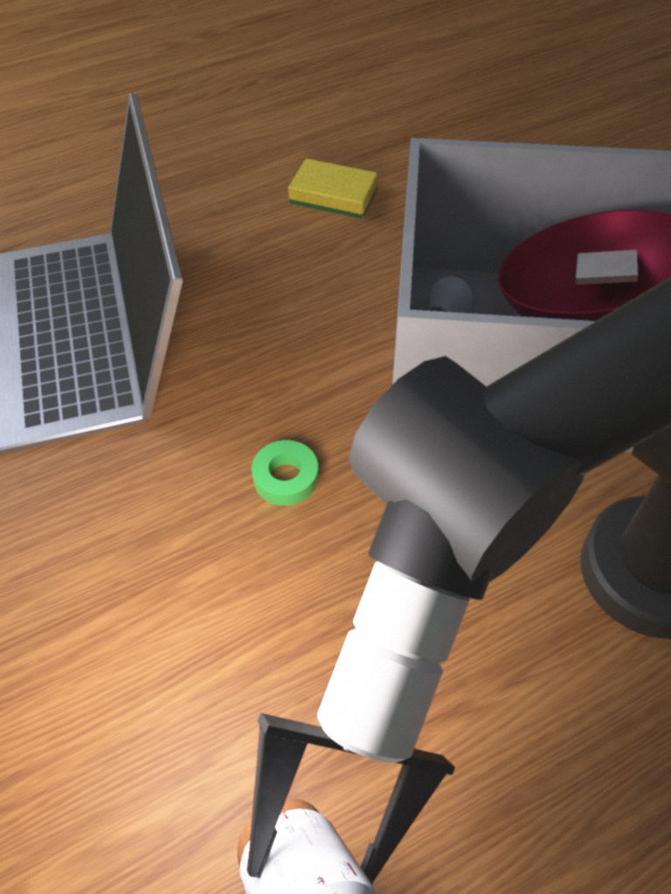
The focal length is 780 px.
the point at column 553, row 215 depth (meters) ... 0.862
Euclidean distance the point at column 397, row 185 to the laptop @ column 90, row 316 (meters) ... 0.440
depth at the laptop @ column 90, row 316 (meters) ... 0.886
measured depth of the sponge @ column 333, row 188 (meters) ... 0.997
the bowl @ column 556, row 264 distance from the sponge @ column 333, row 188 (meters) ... 0.311
